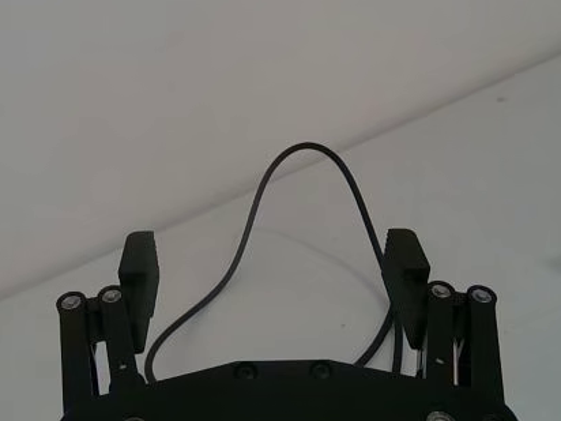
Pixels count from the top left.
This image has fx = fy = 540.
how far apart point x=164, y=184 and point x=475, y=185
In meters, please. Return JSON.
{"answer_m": 0.252}
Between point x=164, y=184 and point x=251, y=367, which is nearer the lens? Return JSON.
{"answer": "point x=251, y=367"}
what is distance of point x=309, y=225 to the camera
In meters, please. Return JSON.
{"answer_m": 0.414}
